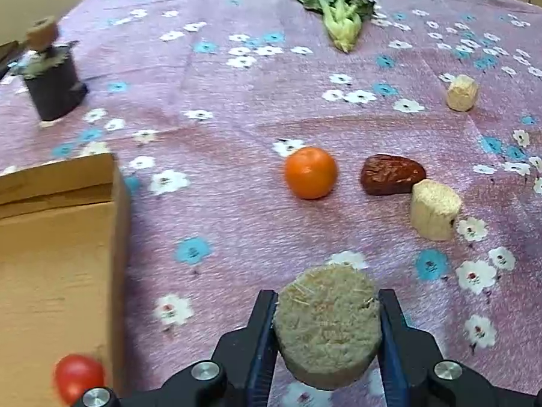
Depth-wise, which is further back, the cardboard box or the tan round chunk? Tell me briefly. Answer: I think the cardboard box.
Teleop here, how wide is the tan round chunk so I can set the jaws? Give it in millimetres. A rough figure will do. Tell me briefly. Answer: That'd be about 29 mm.
